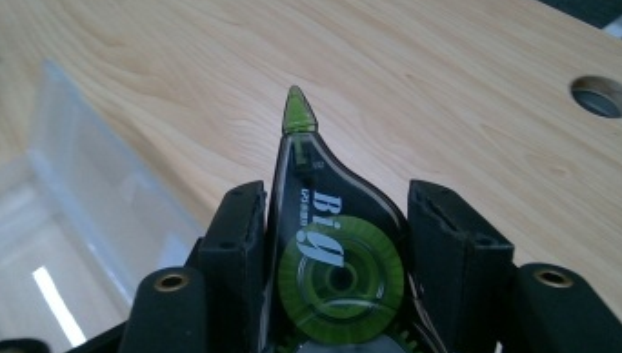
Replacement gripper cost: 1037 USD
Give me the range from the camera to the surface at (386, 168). 283 mm
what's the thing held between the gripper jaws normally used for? It's normally used to cover up writing mistakes on paper with a strip of correction tape.
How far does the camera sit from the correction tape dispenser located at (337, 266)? 86 mm
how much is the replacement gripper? The replacement gripper costs 1037 USD.
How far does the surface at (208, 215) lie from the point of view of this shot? 259 mm
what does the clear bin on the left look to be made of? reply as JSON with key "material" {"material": "clear plastic"}
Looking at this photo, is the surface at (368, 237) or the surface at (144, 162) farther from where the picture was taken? The surface at (144, 162)
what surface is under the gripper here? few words Light wood-grain tabletop
